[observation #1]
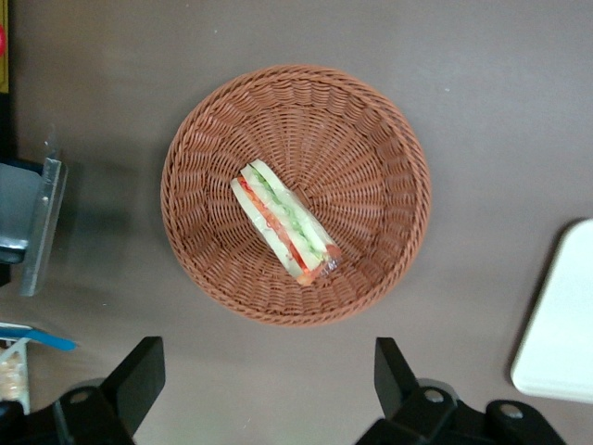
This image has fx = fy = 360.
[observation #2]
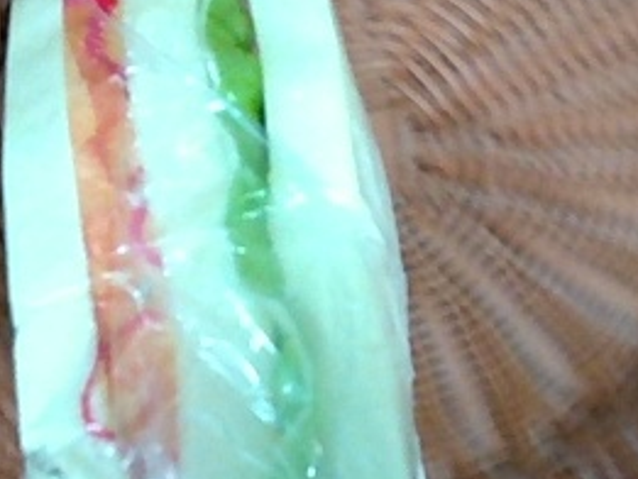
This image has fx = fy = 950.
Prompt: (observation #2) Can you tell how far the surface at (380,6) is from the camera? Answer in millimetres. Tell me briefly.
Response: Estimated at 266 mm.

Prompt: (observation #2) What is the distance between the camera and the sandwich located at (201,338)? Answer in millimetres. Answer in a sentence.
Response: It's roughly 103 mm from the lens.

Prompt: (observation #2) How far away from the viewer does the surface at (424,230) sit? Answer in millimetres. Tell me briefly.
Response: Roughly 282 mm.

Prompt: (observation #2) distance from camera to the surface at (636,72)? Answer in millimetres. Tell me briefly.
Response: About 262 mm.

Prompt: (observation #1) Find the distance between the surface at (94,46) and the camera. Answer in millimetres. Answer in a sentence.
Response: I'd estimate 395 mm.

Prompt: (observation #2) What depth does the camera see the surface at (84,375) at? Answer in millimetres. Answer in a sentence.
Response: I'd estimate 103 mm.

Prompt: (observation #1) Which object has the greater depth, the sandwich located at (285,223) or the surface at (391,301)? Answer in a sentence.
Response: That's the surface at (391,301).

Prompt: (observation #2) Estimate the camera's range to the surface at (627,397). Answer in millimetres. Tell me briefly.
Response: About 286 mm from the camera.

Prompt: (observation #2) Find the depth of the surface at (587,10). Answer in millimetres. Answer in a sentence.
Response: The surface at (587,10) sits about 257 mm away.

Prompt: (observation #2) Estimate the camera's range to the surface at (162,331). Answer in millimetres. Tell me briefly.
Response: Roughly 103 mm.

